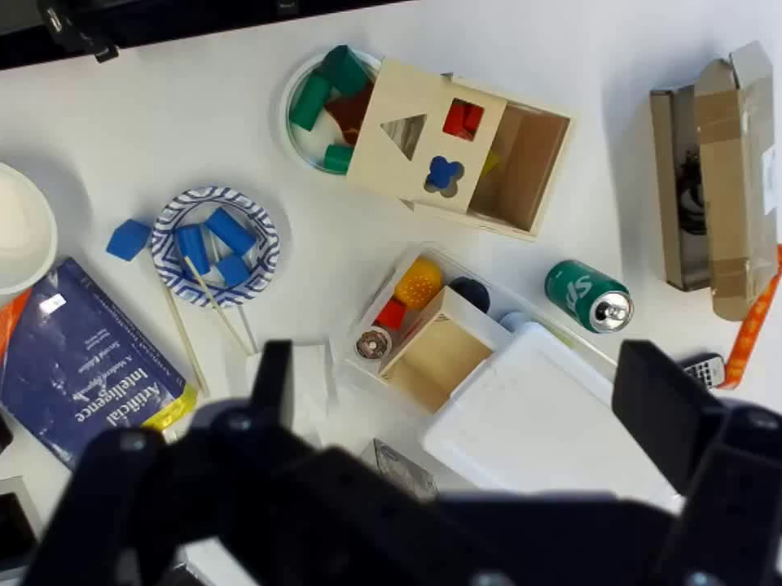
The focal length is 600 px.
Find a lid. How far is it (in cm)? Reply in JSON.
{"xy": [735, 84], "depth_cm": 61.5}
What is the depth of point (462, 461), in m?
0.728
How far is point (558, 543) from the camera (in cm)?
8.7
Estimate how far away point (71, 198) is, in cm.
71.3
